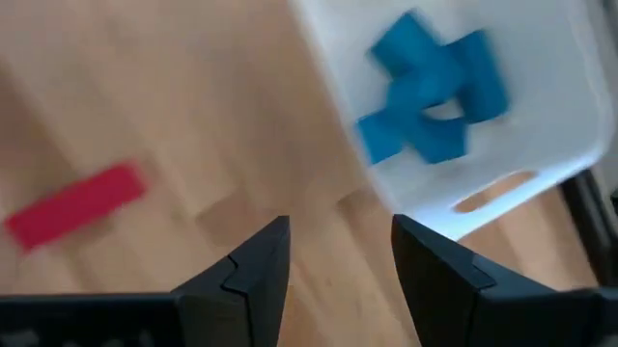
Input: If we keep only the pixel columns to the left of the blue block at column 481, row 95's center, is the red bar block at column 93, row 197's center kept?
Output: yes
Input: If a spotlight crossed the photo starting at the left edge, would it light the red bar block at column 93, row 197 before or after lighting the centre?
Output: before
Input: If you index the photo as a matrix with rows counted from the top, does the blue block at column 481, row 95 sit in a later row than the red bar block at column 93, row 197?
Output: no
